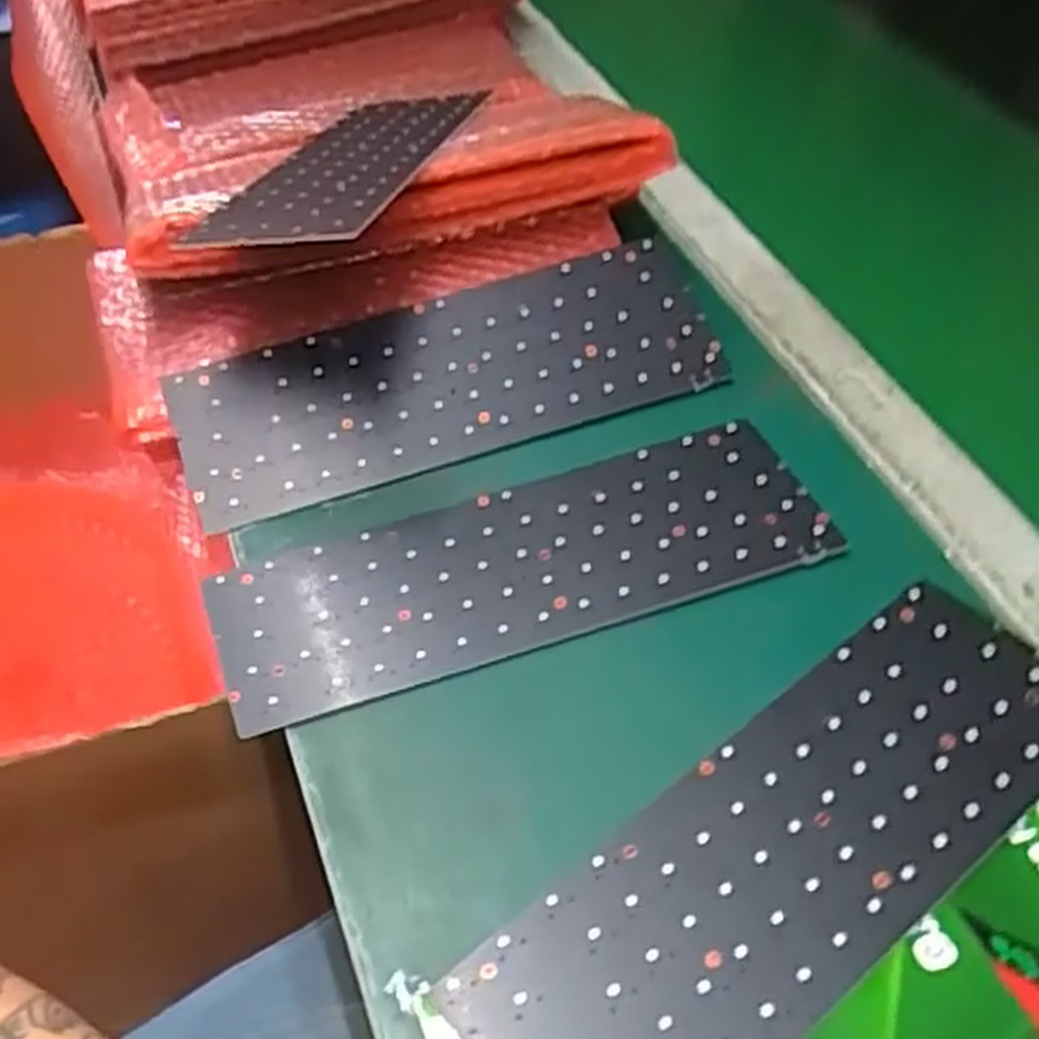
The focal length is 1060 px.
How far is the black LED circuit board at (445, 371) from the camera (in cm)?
54.7
